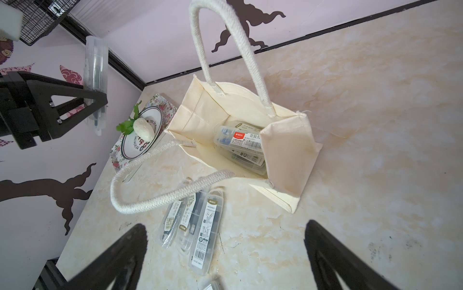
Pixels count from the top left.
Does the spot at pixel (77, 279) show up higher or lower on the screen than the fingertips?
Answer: lower
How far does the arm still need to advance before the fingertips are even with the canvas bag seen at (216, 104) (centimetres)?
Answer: 28.0
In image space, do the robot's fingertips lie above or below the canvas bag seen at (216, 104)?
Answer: below
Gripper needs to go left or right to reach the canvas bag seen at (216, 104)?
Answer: left
